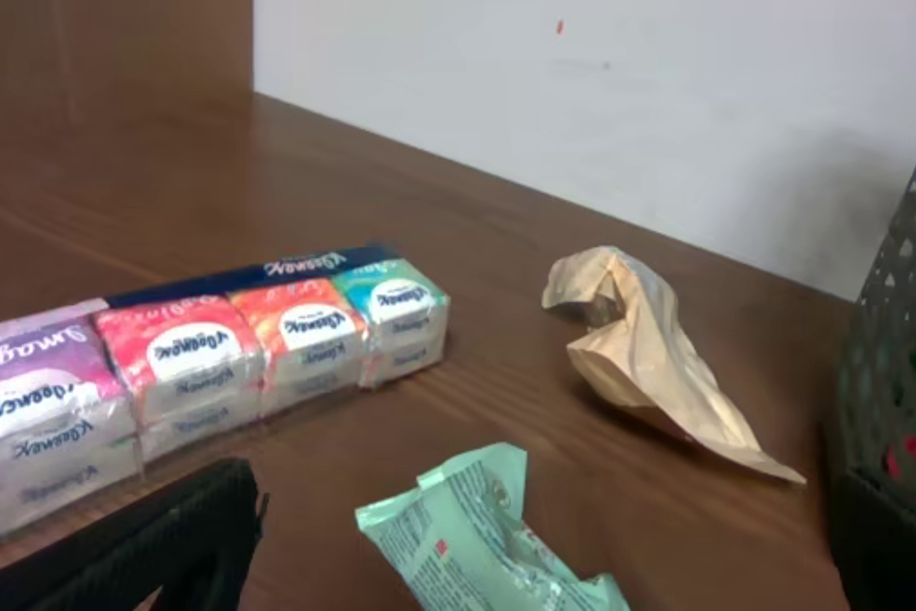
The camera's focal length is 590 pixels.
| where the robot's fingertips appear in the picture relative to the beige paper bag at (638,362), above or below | below |
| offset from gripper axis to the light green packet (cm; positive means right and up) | -3.7, -12.0 |
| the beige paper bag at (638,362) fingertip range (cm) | 25.4 |
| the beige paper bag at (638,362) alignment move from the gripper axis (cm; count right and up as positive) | 5.5, -11.9 |
